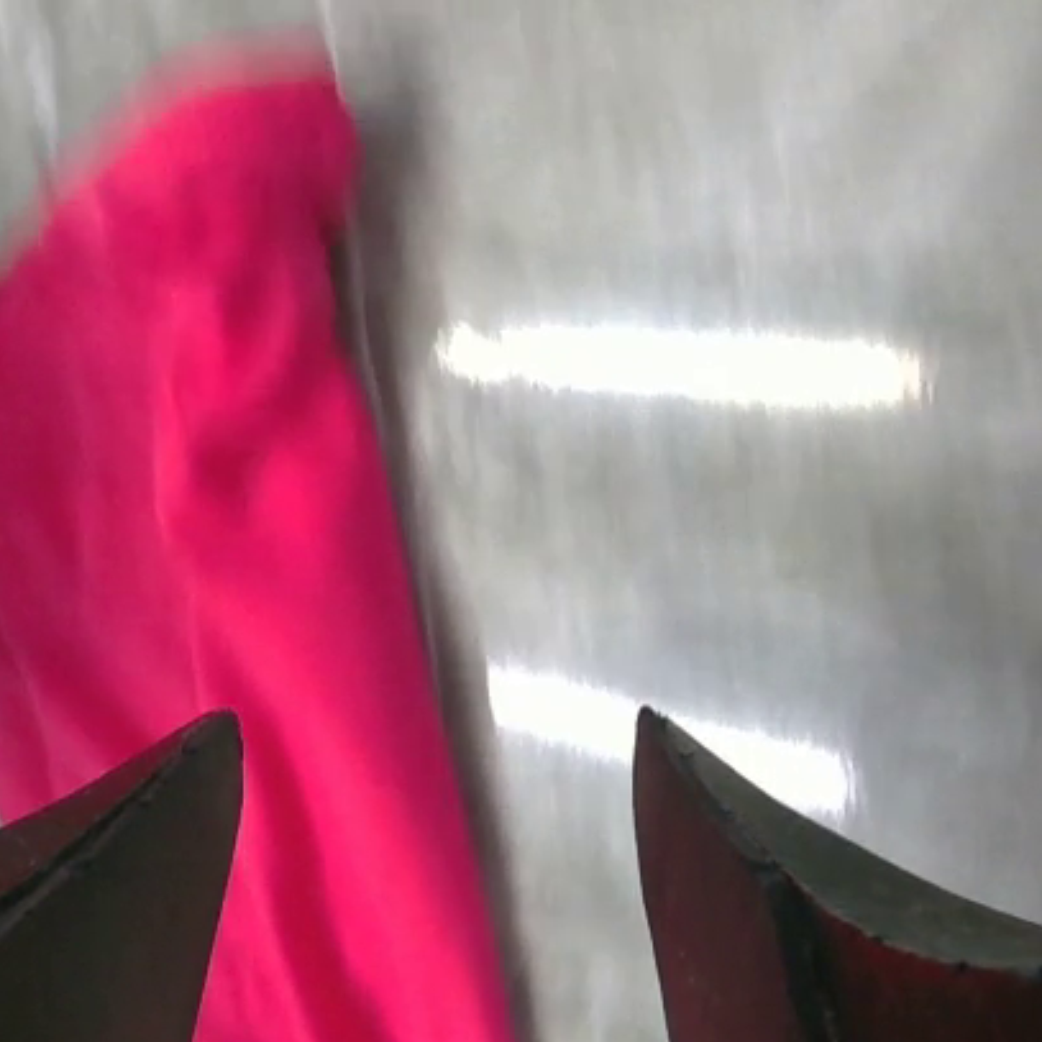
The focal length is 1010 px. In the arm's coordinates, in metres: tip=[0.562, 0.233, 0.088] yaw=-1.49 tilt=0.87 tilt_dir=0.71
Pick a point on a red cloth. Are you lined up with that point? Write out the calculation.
Red cloth: at (126, 428)
Spot straight below the gripper: (633, 644)
Offset right in the image ≈ -0.129 m
Offset up in the image ≈ 0.041 m
Image right, in the arm's axes = (cos(yaw), sin(yaw)) = (cos(-1.49), sin(-1.49)) = (0.081, -0.997)
Image up, in the arm's axes = (-sin(yaw), cos(yaw)) = (0.997, 0.081)
Move = offset right * image right + offset up * image up = -0.129 * (0.081, -0.997) + 0.041 * (0.997, 0.081) = (0.030, 0.132) m
Goal = tip + move = (0.562, 0.233) + (0.030, 0.132) = (0.592, 0.365) m
Length of the move = sqrt(0.030^2 + 0.132^2) = 0.135 m
Lined up (within 0.02 m)? 0.135 >= 0.02, so no
